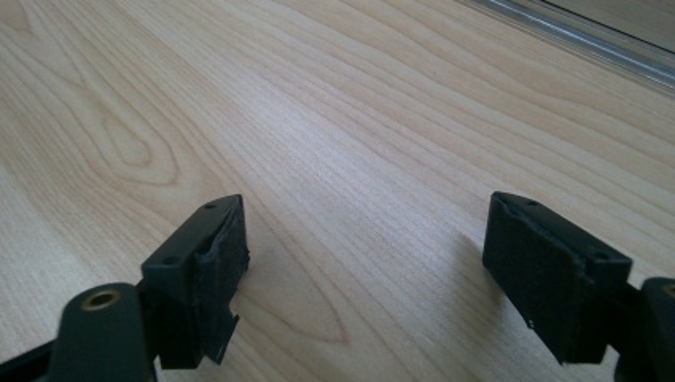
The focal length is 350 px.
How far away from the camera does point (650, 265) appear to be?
4.11 inches

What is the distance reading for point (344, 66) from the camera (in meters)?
0.147

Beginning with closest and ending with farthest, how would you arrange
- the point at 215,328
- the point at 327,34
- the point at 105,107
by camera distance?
the point at 215,328 → the point at 105,107 → the point at 327,34

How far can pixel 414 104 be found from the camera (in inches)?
5.34

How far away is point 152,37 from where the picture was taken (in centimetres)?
15.7

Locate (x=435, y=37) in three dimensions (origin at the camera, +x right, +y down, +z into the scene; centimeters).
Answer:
(4.5, -6.9, 15.6)

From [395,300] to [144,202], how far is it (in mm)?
86

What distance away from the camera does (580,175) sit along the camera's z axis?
11.9 centimetres

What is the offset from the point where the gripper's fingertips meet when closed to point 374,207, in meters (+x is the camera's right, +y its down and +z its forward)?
(0.004, -0.001, 0.001)

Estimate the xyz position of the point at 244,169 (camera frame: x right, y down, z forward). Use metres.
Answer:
(-0.032, -0.007, 0.121)

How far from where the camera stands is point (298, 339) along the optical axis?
94mm

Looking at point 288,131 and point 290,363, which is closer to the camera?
point 290,363

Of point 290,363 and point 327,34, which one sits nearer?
point 290,363

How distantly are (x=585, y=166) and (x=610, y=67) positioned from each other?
57mm

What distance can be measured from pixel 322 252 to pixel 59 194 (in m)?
0.091

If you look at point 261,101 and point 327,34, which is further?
point 327,34

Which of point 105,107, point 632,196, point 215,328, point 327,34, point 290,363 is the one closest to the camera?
point 215,328

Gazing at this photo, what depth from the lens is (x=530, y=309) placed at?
74 mm

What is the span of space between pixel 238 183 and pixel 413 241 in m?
0.061

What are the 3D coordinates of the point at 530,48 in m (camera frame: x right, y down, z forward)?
(0.086, -0.063, 0.152)

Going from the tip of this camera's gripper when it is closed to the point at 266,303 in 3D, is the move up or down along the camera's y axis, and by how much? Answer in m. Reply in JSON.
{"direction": "down", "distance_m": 0.026}

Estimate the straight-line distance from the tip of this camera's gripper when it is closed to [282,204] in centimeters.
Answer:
2.7

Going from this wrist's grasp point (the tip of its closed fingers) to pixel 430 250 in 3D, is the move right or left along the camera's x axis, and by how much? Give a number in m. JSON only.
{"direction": "right", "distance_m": 0.020}

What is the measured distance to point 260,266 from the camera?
0.341 feet

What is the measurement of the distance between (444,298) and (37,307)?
0.116 meters

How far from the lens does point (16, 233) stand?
0.356 feet

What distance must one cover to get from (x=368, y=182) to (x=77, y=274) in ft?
0.308
